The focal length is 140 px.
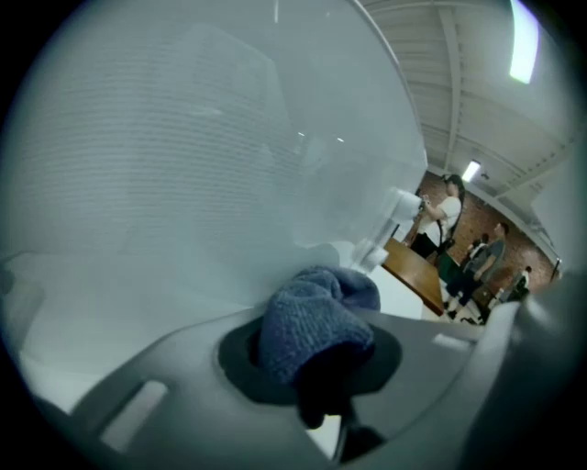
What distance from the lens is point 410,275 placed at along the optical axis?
0.466 metres

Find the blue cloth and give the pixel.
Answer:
(316, 313)

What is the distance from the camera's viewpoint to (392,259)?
21.73 inches

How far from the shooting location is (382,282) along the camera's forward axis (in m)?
0.329
